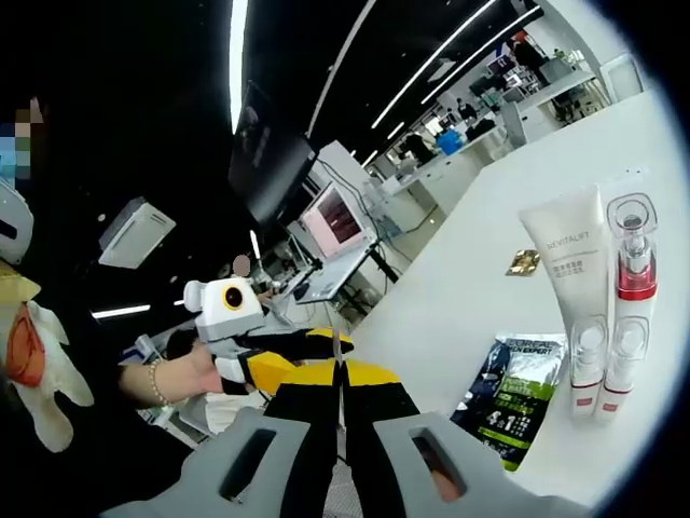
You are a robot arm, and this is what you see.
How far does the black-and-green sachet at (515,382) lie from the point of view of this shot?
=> 16.9 centimetres.
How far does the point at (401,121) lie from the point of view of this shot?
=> 486.4 centimetres.
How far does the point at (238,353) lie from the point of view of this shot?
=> 17.4 centimetres.
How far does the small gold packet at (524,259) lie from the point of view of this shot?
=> 30.8 centimetres.
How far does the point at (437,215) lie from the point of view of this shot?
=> 338.4 centimetres.
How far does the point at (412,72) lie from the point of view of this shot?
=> 348.1 centimetres.
